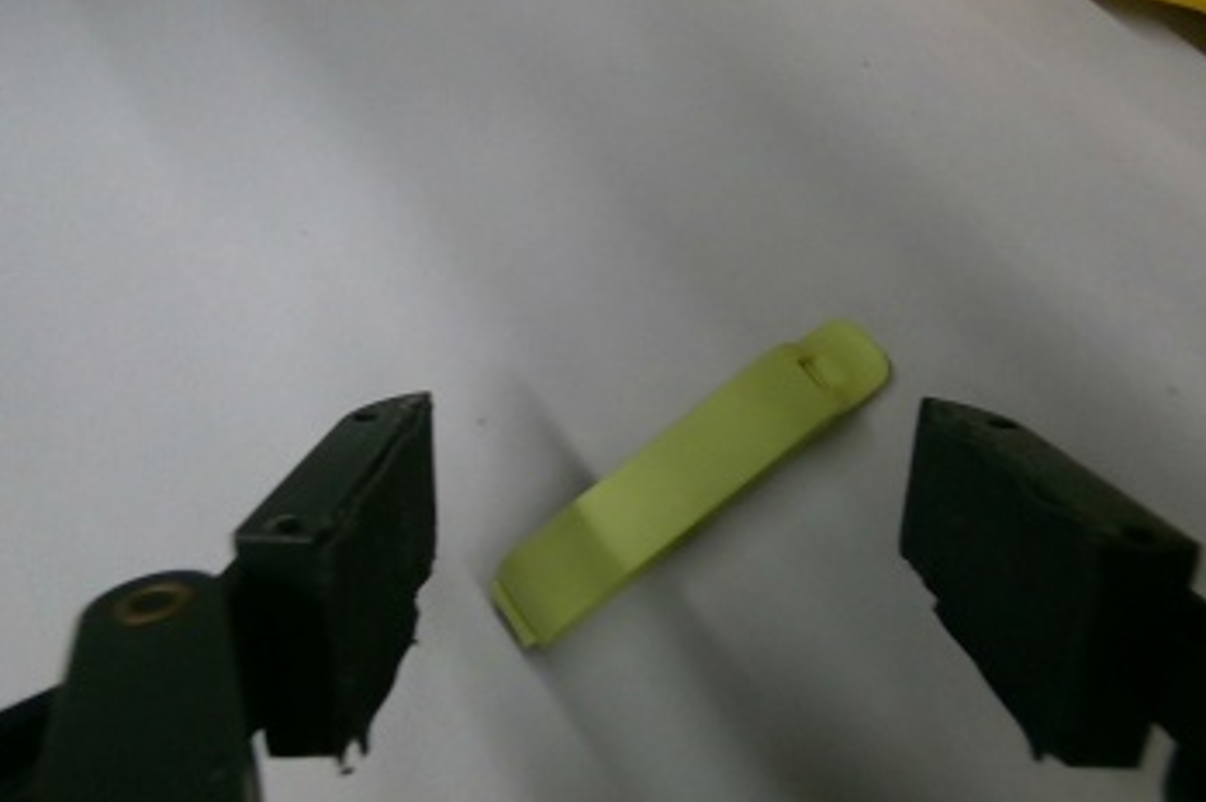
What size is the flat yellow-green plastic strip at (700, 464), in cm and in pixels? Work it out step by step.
True size ≈ 7.0 cm
Endpoints: (502, 617), (869, 335)
Apparent size = √((869 - 502)² + (617 - 335)²) = 463 px
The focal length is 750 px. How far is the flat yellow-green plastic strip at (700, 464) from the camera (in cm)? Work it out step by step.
Depth = focal length × true size / apparent size = 750 × 7.0 / 463 = 11.3 cm
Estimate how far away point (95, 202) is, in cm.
15.0
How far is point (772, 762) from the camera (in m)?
0.103
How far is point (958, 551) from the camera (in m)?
0.081
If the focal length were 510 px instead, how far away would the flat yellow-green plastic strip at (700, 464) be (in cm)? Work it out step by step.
Depth = focal length × true size / apparent size = 510 × 7.0 / 463 = 7.7 cm
